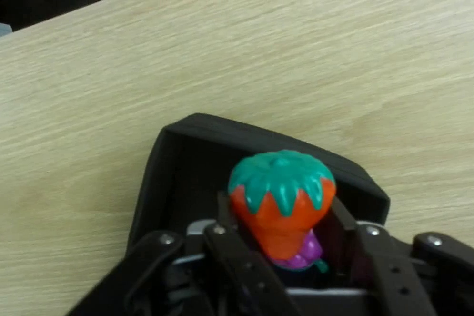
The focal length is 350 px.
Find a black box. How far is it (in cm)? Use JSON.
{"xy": [214, 123], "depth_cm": 22.9}
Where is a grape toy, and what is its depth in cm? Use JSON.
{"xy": [306, 249], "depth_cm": 15.8}
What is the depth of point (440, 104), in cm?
23.0
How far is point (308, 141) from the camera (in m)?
0.250
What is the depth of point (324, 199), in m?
0.142
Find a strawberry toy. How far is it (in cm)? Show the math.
Location: (282, 189)
Edges: (229, 194), (323, 217)
Apparent size = √((323 − 229)² + (217 − 194)²) = 97 px
Actual size ≈ 4.0 cm
Distance = focal length × actual size ÷ apparent size = 350 × 4.0 ÷ 97 = 14.4 cm
